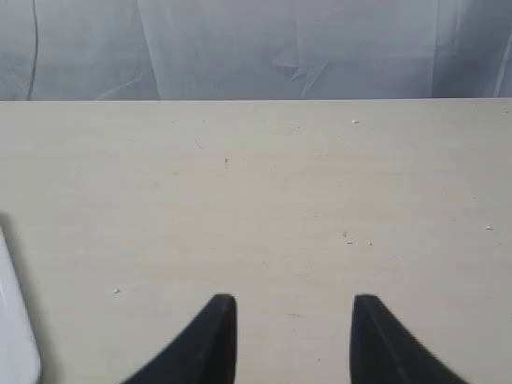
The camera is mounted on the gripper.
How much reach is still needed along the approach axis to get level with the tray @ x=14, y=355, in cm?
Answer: 15.5
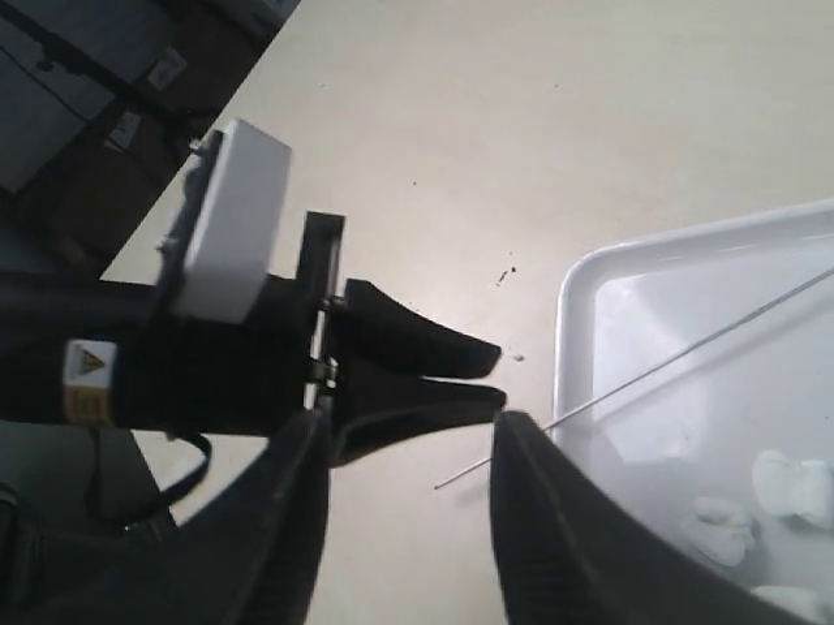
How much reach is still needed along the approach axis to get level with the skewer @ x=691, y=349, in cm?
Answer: 19.5
